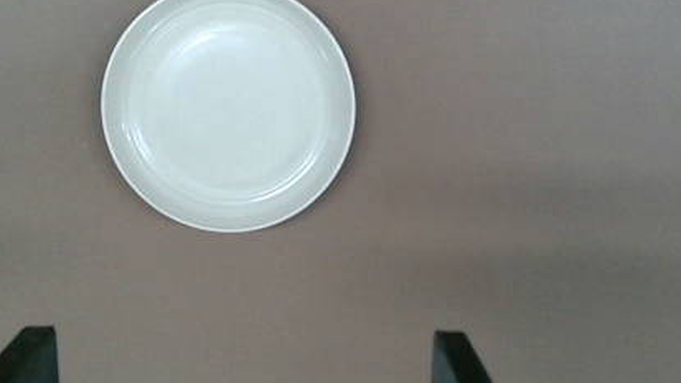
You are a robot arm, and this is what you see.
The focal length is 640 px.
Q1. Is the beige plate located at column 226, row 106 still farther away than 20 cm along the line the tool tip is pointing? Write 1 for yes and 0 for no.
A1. 1

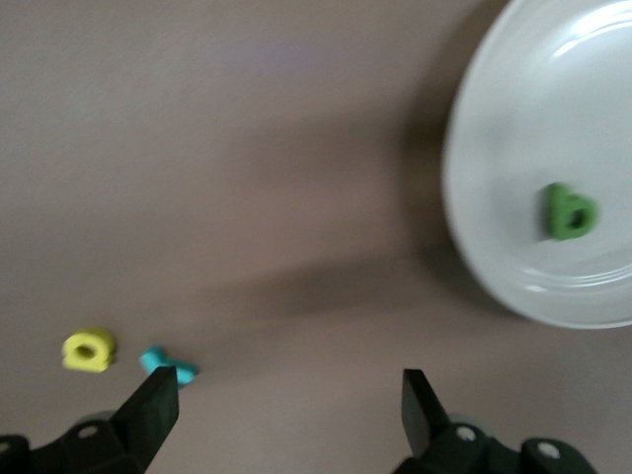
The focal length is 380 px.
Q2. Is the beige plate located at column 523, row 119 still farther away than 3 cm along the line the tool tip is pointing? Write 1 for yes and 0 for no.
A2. 1

